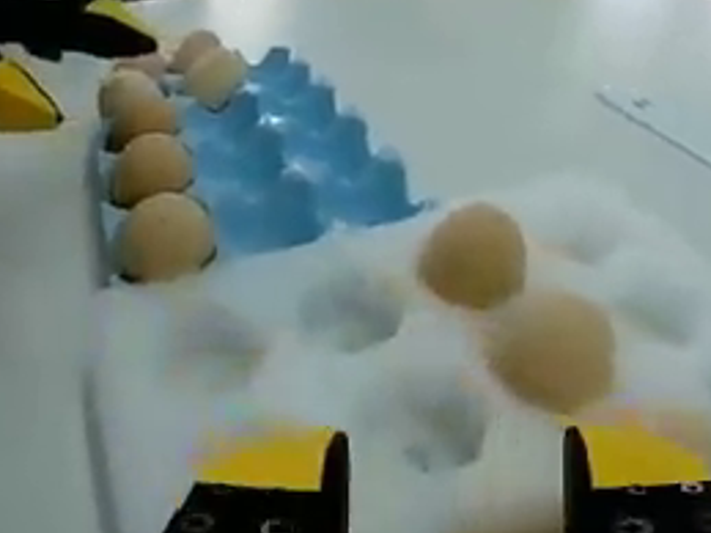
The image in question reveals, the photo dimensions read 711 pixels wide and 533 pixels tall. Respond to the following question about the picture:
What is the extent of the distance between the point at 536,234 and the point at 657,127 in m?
0.23

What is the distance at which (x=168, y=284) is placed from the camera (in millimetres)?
213

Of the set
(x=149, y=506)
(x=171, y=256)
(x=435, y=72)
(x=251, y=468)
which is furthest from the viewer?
(x=435, y=72)

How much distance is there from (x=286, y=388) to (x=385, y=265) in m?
0.07

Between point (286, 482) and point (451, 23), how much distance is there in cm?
57.6

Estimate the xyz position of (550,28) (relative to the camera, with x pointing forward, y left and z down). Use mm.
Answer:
(571, -212, -260)

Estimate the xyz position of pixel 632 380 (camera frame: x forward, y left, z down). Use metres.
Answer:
(0.172, -0.088, 0.041)

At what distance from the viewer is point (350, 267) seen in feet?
0.72

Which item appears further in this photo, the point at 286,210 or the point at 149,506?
the point at 286,210

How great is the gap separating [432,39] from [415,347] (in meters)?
0.42

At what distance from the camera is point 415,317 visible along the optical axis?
201 millimetres

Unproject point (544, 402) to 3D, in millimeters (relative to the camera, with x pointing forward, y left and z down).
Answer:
(168, -56, 43)

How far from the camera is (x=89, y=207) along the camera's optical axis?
30.7cm

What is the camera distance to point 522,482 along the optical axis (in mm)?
149

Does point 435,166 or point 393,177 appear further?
point 435,166

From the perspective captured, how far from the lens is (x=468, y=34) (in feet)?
1.78

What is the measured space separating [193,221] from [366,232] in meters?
0.07

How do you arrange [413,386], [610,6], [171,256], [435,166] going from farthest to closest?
[610,6]
[435,166]
[171,256]
[413,386]

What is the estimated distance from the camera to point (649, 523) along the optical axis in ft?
0.25

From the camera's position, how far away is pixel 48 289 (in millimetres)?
254

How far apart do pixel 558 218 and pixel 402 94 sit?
0.22 meters

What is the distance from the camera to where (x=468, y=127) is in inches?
14.94

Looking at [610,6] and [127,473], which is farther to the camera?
[610,6]
